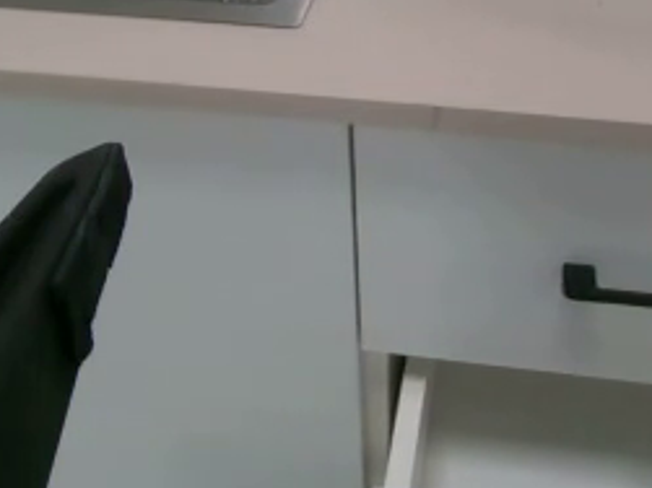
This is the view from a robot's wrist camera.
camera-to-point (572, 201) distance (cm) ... 50.4
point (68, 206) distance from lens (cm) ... 11.5
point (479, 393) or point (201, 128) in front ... point (201, 128)
